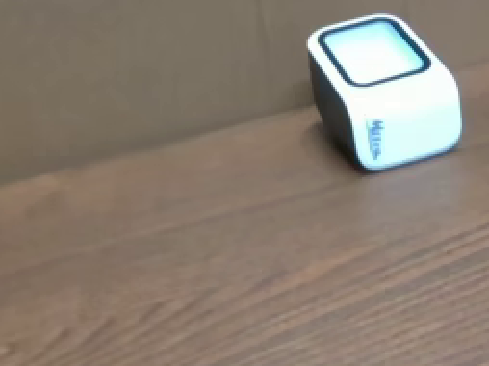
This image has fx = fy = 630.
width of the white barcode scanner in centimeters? ~10.8 cm.
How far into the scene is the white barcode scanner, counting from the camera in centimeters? ~49.1 cm.
